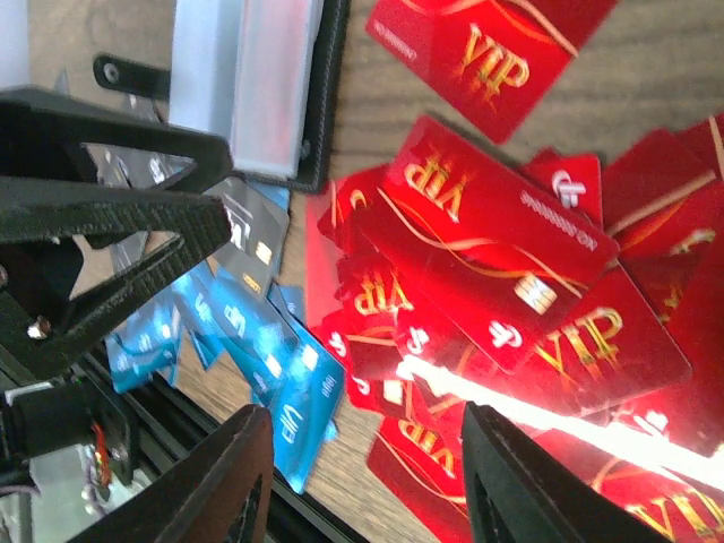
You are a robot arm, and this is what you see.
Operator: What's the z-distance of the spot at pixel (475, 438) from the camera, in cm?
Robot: Looks like 8.7 centimetres.
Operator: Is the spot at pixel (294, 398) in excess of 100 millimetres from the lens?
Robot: Yes
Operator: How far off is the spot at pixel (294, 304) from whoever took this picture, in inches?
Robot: 9.0 inches or so.
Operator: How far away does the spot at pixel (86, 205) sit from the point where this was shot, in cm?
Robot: 12.1 centimetres from the camera.
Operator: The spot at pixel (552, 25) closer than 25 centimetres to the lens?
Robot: Yes
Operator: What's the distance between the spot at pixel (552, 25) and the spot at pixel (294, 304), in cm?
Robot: It comes to 16.2 centimetres.
